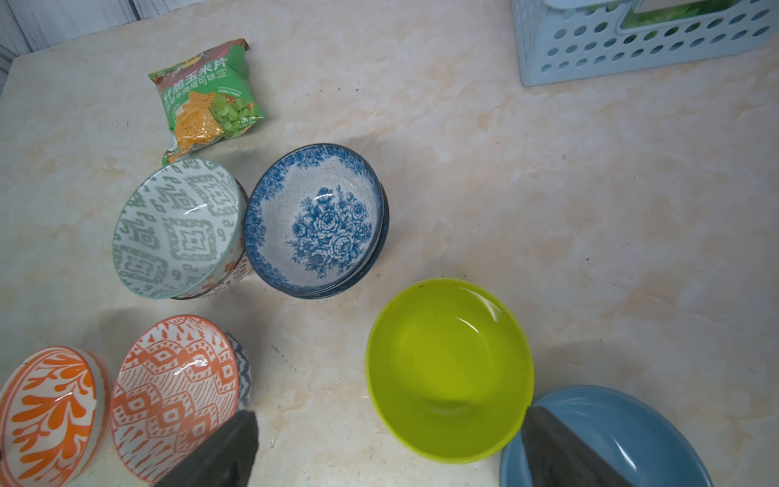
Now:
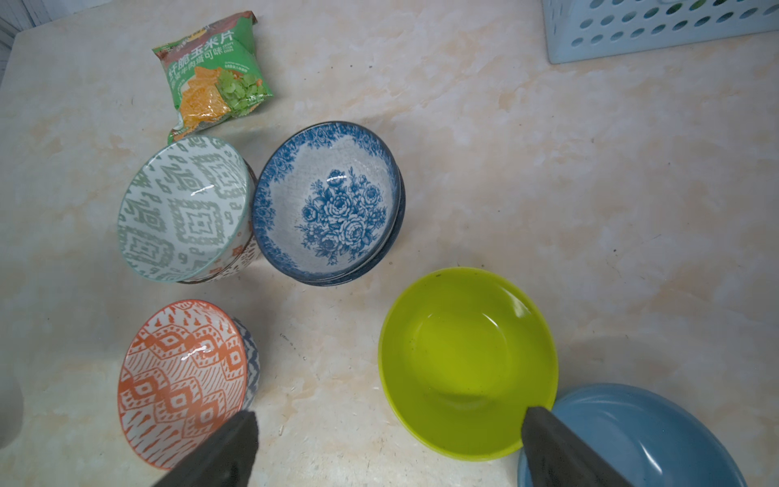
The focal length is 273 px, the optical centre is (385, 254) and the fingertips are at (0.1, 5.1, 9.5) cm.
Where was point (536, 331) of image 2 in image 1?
[514, 337]
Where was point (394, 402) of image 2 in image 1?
[382, 410]
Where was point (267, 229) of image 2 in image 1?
[258, 245]
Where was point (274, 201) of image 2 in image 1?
[265, 218]
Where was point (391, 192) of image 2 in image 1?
[376, 209]
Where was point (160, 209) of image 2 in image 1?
[154, 228]
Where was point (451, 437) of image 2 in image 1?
[438, 442]
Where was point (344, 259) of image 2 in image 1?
[333, 272]
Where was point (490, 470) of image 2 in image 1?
[476, 474]
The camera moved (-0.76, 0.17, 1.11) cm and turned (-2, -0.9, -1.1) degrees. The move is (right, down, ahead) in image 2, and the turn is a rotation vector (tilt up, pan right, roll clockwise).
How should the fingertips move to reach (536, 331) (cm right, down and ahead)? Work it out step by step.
Match in image 1: (514, 337)
Lens distortion: small
Without the rotation = (514, 337) rotated by (2, 0.9, 1.1) degrees = (516, 330)
Disparity in x = 516 - 536 = -20 px
Pixels from centre = 516 - 385 = 131 px
Depth = (focal length · move right - pixels from centre · move ahead) / disparity = (273 · (-0.76) - 131 · 1.11) / (-20) = (-207.48 - 145.41) / (-20) = -352.89 / (-20) = 17.6 cm
Right of the camera ≈ 9.7 cm
Down from the camera ≈ 4.6 cm
From the fingertips = (right, down, depth) - fingertips = (9.7, 4.6, 17.6) - (0.1, 5.1, 9.5) = (9.6, -0.5, 8.1) cm
Between the fingers? no
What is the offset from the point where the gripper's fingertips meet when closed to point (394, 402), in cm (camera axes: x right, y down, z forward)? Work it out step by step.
Match in image 1: (382, 410)
Lens distortion: small
Without the rotation = (382, 410) rotated by (2, 0.9, 1.1) degrees = (383, 398)
Disparity in x = 383 - 394 = -11 px
Pixels from centre = 383 - 385 = -2 px
Depth = (focal length · move right - pixels from centre · move ahead) / disparity = (273 · (-0.76) - (-2) · 1.11) / (-11) = (-207.48 - (-2.22)) / (-11) = -205.26 / (-11) = 18.7 cm
Right of the camera ≈ 0.6 cm
Down from the camera ≈ 9.5 cm
From the fingertips = (right, down, depth) - fingertips = (0.6, 9.5, 18.7) - (0.1, 5.1, 9.5) = (0.5, 4.4, 9.2) cm
Between the fingers? no
